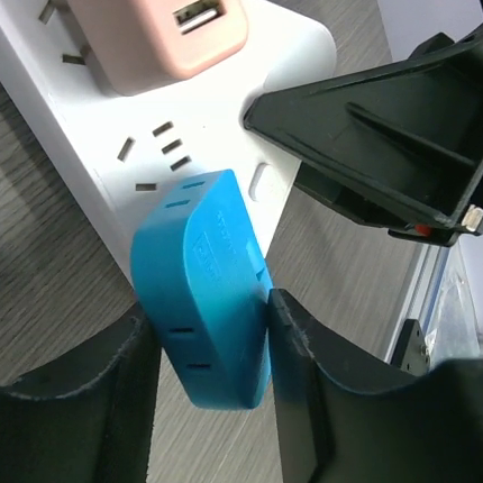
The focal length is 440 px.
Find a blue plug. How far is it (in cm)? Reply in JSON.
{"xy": [206, 285], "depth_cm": 10.9}
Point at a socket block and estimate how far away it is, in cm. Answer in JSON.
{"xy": [138, 106], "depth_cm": 13.3}
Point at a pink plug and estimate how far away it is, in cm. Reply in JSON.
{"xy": [149, 16], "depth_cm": 9.1}
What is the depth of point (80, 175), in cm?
13.5
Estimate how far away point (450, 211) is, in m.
0.153
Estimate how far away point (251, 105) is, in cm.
16.2
